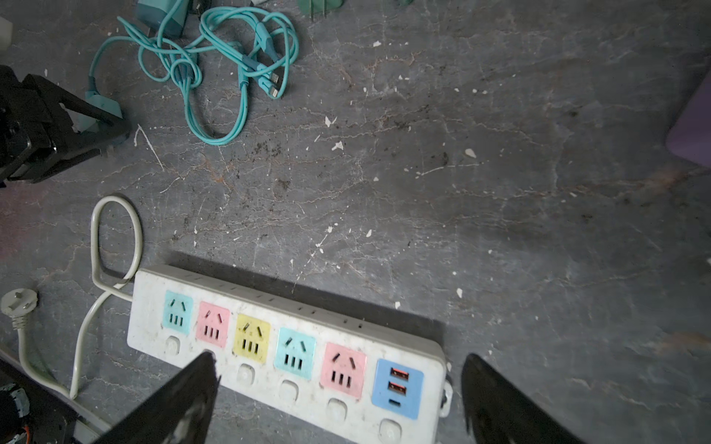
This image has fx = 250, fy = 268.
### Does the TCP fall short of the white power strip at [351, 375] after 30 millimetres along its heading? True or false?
True.

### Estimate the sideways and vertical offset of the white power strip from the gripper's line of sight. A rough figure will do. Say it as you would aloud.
Ten millimetres to the right; ninety-nine millimetres down.

